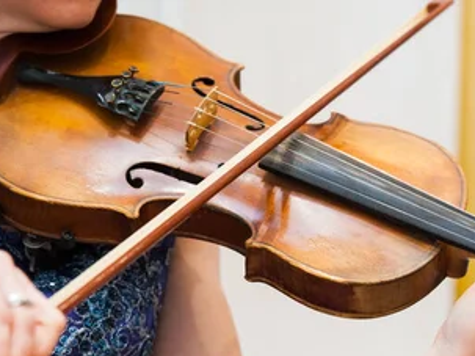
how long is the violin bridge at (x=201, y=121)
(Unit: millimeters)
around 45mm
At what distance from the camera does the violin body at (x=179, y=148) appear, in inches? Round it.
around 44in
